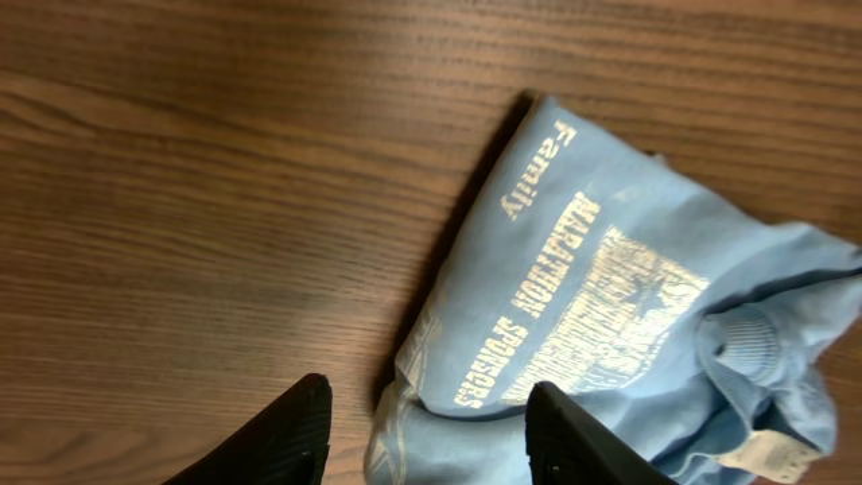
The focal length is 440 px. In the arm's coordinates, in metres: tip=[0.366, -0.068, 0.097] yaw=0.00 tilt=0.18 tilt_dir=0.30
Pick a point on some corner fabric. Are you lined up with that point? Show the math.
Corner fabric: at (621, 291)
Spot straight below the gripper: (390, 227)
Gap right in the picture ≈ 0.088 m
Gap up in the picture ≈ -0.017 m
Picture right, in the arm's axes = (cos(yaw), sin(yaw)) = (cos(0.00), sin(0.00)) = (1.000, 0.000)
Picture up, in the arm's axes = (-sin(yaw), cos(yaw)) = (0.000, 1.000)
Move = gap right · picture right + gap up · picture up = 0.088 · (1.000, 0.000) + (-0.017) · (0.000, 1.000) = (0.088, -0.017) m
Target = tip + move = (0.366, -0.068) + (0.088, -0.017) = (0.454, -0.085) m
Length of the move = √(0.088² + (-0.017)²) = 0.090 m
Lined up (within 0.02 m)? 0.090 ≥ 0.02, so no
